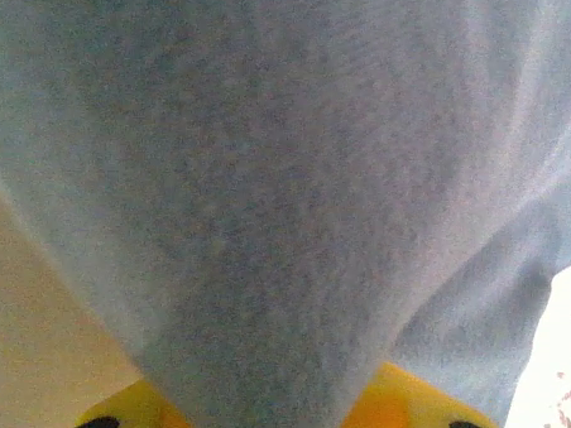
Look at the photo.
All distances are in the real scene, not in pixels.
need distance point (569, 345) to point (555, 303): 3.6cm
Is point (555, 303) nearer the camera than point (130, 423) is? nope
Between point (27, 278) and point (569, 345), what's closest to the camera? point (27, 278)
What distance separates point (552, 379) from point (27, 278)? 42.2cm
